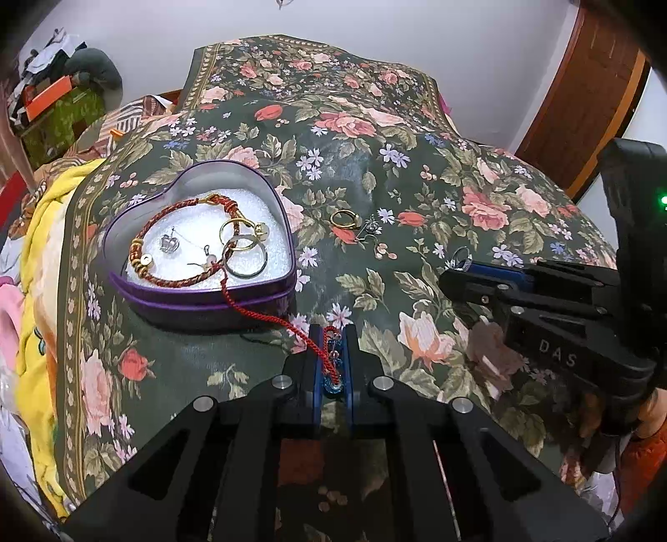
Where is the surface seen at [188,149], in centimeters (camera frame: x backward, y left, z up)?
(-18.6, 13.2, 10.8)

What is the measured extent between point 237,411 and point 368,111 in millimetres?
309

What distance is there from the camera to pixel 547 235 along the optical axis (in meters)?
0.180

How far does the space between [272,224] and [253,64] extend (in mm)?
586

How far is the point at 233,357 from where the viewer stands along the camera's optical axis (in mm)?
105

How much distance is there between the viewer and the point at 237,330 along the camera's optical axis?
0.114 meters

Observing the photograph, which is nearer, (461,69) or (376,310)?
(376,310)

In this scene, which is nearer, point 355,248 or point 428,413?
point 428,413

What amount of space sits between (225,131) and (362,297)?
201mm

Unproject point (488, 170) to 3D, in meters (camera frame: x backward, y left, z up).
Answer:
(-0.243, -0.179, 0.115)

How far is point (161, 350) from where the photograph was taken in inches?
3.86

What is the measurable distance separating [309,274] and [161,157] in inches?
6.86

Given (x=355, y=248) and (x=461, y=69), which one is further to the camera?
(x=461, y=69)

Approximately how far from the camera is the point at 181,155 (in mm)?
181

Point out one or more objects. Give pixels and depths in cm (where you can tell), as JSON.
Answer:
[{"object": "jewelled silver ring", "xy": [461, 255]}, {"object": "red braided bracelet", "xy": [169, 283]}, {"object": "bedspread", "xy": [417, 138], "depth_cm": 22.9}, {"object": "purple heart-shaped tin", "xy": [200, 304], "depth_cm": 9.5}, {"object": "red cord", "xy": [274, 319]}, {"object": "gold ring", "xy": [346, 219]}]

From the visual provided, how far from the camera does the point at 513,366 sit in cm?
13.2

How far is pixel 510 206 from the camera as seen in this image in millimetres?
214

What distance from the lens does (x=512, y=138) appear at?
1676 mm
